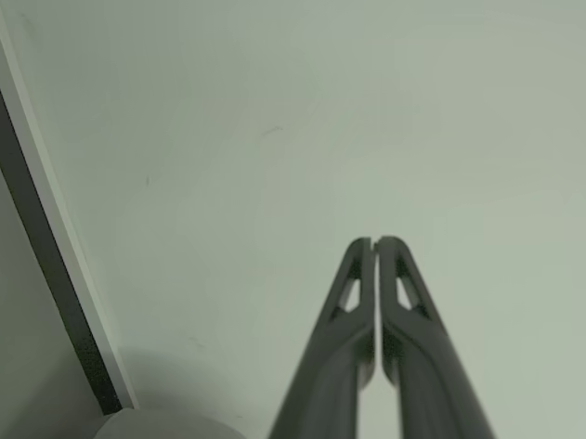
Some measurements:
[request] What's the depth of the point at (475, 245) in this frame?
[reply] The depth is 619 mm.
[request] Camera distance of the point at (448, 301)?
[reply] The point at (448, 301) sits about 656 mm away.
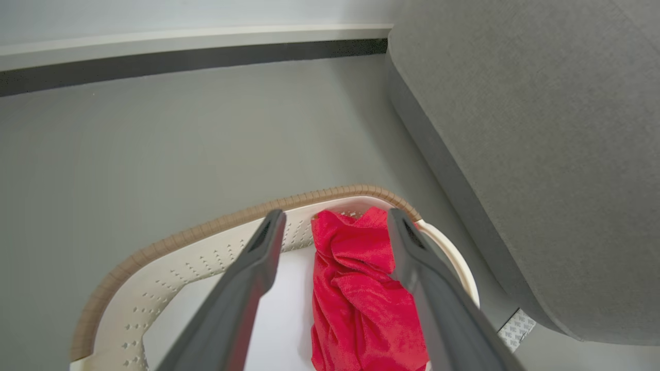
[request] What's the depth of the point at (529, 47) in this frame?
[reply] The depth is 249 mm.
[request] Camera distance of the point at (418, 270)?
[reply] The point at (418, 270) sits about 77 mm away.
